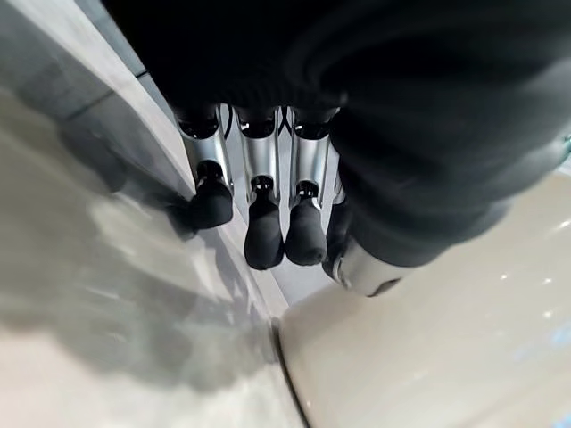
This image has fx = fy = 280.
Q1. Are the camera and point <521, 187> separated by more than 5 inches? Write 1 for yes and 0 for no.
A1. 0

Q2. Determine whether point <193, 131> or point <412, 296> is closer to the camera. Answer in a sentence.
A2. The closer one is point <193, 131>.

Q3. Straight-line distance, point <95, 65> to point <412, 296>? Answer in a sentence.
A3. The distance is about 8 inches.

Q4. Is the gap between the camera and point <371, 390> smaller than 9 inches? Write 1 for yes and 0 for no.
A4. 1

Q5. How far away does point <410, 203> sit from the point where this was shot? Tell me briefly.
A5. Close to 3 inches.

